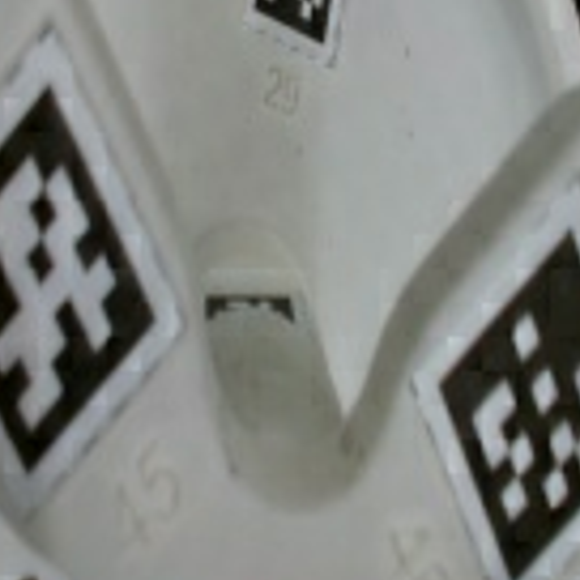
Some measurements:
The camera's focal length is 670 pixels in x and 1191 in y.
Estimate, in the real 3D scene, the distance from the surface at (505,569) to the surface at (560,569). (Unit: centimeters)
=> about 0.7 cm
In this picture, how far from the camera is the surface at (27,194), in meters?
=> about 0.078 m
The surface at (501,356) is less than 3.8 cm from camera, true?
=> no
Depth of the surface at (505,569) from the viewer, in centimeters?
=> about 8.7 cm
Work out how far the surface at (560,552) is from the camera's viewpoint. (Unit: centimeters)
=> about 8.7 cm
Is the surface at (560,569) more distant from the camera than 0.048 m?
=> yes
